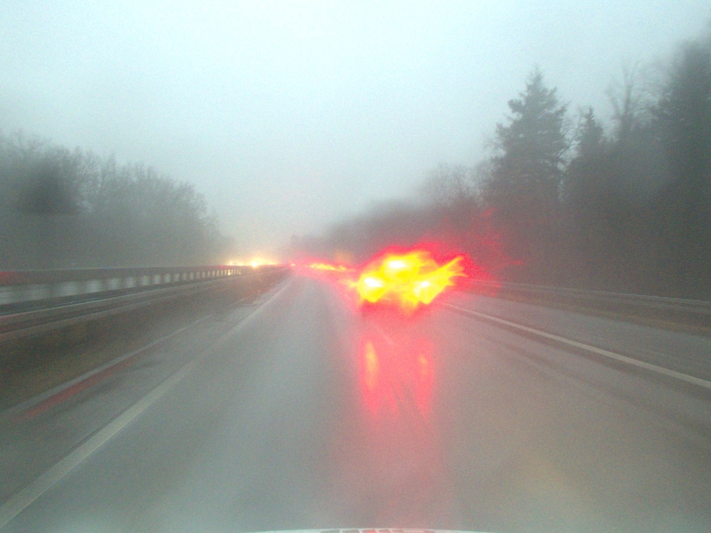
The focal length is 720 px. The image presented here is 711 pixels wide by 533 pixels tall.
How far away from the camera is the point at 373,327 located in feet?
58.7

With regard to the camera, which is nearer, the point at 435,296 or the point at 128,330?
the point at 128,330

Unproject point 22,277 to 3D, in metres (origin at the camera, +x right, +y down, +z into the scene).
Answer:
(-4.32, 0.14, 9.29)

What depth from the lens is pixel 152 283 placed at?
1793 cm

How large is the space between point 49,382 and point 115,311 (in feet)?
13.6

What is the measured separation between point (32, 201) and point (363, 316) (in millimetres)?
9083

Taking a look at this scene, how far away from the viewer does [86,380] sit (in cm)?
900

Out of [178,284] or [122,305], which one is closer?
[122,305]

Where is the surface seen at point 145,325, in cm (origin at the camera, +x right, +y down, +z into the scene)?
(-411, 110, 1408)

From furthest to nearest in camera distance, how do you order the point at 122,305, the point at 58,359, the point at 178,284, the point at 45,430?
the point at 178,284, the point at 122,305, the point at 58,359, the point at 45,430

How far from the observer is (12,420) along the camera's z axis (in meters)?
6.56

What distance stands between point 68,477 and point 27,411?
202cm

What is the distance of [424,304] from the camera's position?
18.1 m

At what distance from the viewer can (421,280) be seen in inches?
712

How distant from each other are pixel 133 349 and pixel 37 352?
1475 mm

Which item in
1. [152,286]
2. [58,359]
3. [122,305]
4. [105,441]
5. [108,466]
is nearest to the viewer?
[108,466]

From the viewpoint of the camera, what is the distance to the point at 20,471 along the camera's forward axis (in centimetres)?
546

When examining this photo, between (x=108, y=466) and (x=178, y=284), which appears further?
(x=178, y=284)

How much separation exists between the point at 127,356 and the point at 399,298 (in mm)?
8233

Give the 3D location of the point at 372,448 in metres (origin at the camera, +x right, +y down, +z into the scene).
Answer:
(0.15, 1.50, 6.26)

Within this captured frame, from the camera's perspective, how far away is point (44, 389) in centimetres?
800

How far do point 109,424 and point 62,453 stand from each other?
105 centimetres

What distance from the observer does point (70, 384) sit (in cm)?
859
